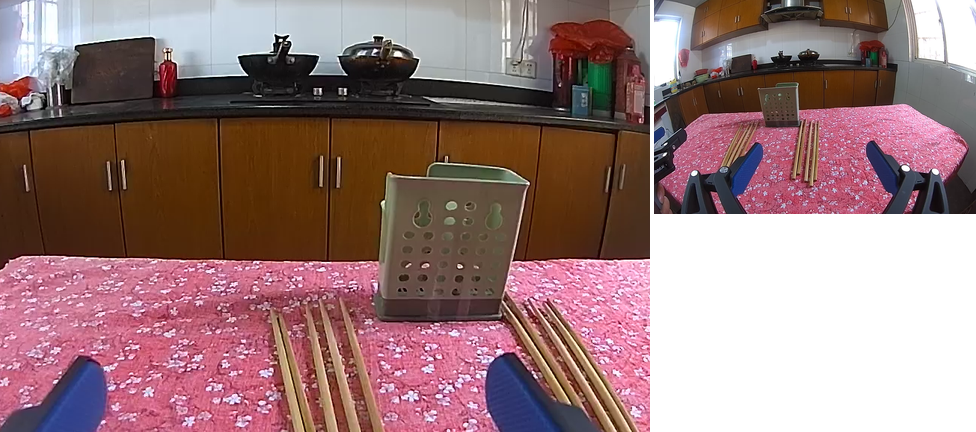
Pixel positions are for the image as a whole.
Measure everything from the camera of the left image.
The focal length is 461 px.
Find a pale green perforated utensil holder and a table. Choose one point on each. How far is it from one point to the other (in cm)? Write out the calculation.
Pale green perforated utensil holder: pixel (447, 244), depth ≈ 39.8 cm
Table: pixel (122, 345), depth ≈ 37.3 cm
Gap in the image plane ≈ 30.1 cm
Depth gap = 39.8 − 37.3 = 2.5 cm
Total distance = √(gap in the image plane² + depth gap²) = √(30.1² + 2.5²) = 30.2 cm
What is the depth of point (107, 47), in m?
1.867
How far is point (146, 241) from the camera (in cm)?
162.3
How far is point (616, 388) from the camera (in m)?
0.299
